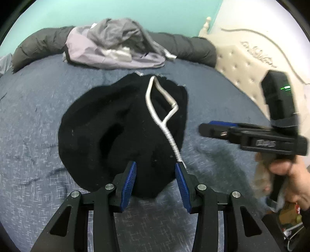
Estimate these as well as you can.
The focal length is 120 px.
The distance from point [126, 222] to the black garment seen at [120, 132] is 0.139 m.
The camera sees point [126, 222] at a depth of 0.145 m.
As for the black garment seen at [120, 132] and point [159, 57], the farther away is point [159, 57].
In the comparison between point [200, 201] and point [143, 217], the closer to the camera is point [200, 201].
